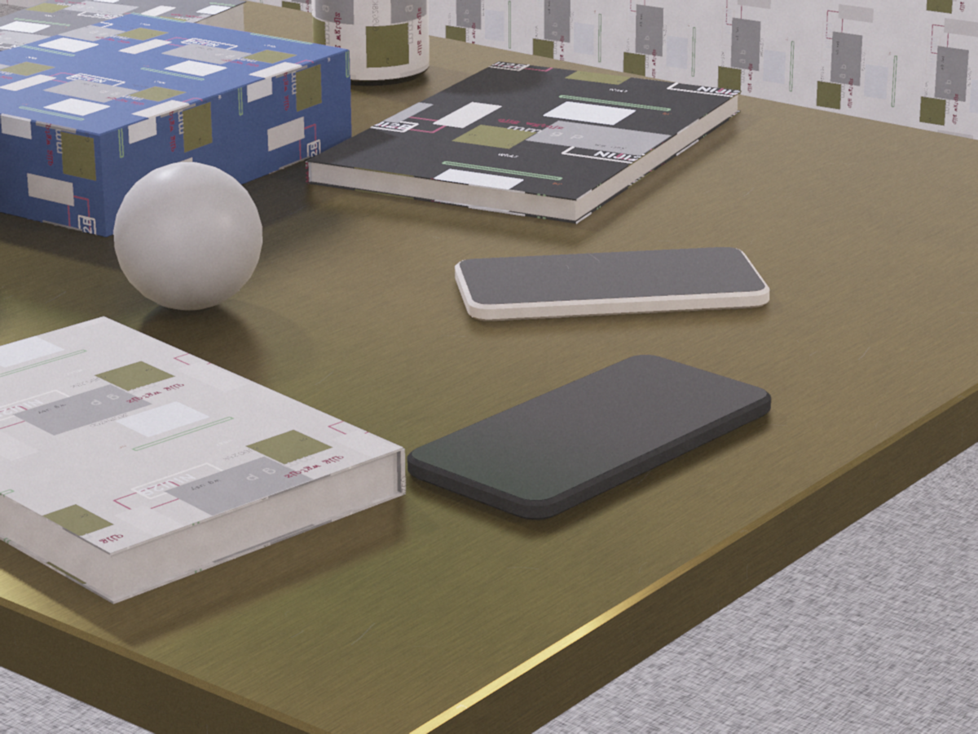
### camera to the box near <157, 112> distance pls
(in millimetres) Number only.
1311

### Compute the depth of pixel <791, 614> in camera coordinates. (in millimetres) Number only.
2719

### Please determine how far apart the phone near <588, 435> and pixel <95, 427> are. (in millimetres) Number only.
200

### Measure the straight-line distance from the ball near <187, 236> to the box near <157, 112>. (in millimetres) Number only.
181

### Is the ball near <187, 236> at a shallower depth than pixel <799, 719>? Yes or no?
Yes

